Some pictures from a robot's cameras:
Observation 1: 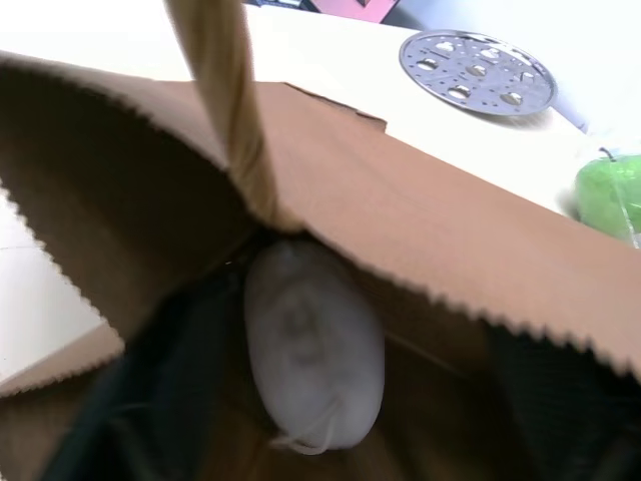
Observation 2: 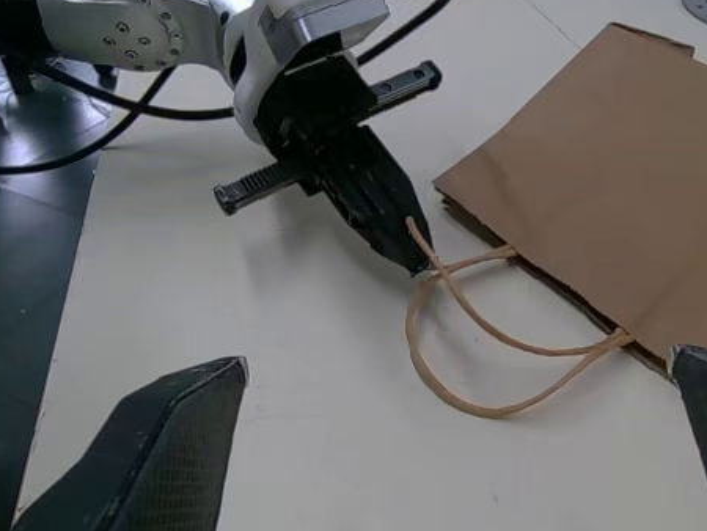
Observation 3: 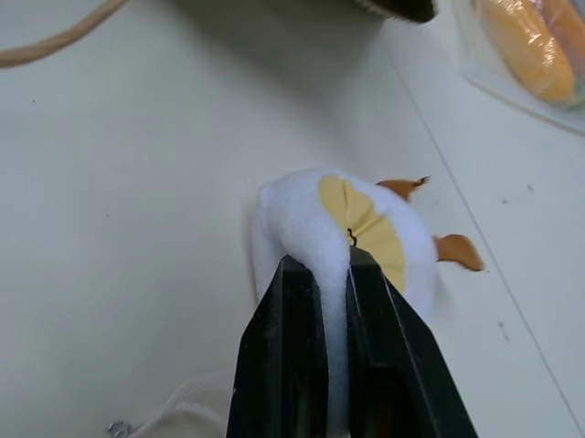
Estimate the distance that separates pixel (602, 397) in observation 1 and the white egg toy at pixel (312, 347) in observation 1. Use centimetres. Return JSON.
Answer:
{"answer_cm": 6.0}
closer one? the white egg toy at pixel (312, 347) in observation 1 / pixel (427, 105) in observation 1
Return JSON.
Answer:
{"answer": "white egg toy at pixel (312, 347) in observation 1"}
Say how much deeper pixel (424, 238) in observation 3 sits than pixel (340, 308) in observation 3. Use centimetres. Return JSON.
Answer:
{"answer_cm": 5.9}
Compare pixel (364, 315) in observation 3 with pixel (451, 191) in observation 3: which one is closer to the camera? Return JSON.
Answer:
{"answer": "pixel (364, 315) in observation 3"}
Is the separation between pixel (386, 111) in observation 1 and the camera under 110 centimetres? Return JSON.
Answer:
{"answer": true}
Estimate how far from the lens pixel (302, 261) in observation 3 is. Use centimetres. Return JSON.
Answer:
{"answer_cm": 7.8}
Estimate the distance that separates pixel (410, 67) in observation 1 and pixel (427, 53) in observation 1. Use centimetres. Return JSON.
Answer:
{"answer_cm": 6.3}
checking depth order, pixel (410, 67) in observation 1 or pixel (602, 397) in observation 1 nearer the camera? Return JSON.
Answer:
{"answer": "pixel (602, 397) in observation 1"}
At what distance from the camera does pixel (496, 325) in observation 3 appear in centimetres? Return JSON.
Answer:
{"answer_cm": 21.1}
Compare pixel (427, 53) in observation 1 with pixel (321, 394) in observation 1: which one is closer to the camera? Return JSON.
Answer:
{"answer": "pixel (321, 394) in observation 1"}
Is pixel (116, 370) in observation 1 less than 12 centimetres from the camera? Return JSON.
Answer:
{"answer": true}
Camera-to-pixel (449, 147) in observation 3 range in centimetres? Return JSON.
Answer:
{"answer_cm": 26.0}
